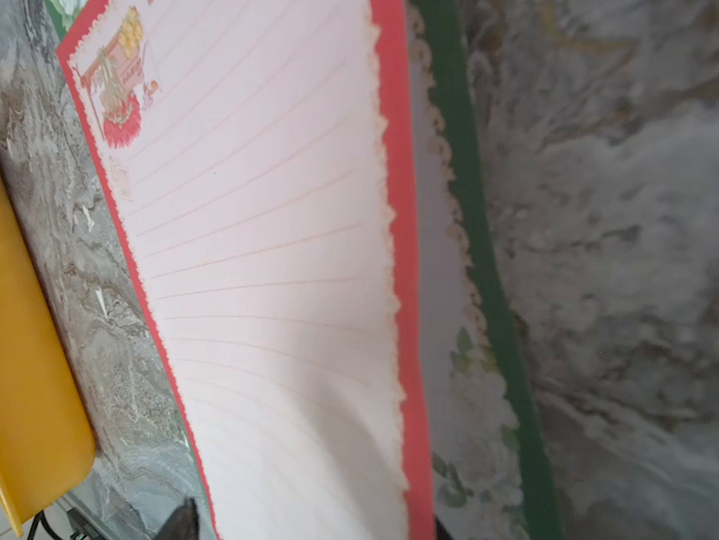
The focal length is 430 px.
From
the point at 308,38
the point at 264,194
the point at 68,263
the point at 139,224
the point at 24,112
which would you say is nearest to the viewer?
the point at 308,38

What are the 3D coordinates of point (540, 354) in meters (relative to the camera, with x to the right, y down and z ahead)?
(0.034, 0.015, 0.087)

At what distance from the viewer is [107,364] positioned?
0.846ft

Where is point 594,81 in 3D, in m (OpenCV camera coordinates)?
(0.035, -0.026, 0.070)

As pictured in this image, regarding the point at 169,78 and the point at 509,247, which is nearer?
the point at 509,247

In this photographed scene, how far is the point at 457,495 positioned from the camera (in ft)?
0.357

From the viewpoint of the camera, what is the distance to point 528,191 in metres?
0.080

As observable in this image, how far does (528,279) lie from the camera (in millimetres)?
84

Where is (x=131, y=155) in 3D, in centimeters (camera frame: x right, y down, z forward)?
(-8.9, -4.1, 15.6)

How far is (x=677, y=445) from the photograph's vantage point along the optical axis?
78mm

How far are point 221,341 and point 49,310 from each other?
0.845 ft

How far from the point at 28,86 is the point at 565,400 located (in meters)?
0.279

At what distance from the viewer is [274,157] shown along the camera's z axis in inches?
3.93

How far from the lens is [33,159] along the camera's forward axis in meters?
0.238

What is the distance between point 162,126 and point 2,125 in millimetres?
217

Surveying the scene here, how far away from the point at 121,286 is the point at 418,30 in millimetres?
189

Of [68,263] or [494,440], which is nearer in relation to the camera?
[494,440]

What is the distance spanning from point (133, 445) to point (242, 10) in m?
0.277

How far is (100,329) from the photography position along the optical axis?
0.248 meters

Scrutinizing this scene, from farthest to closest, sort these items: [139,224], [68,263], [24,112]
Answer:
[68,263], [24,112], [139,224]

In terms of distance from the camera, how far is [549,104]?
0.245ft

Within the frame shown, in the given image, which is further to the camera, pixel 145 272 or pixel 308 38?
pixel 145 272
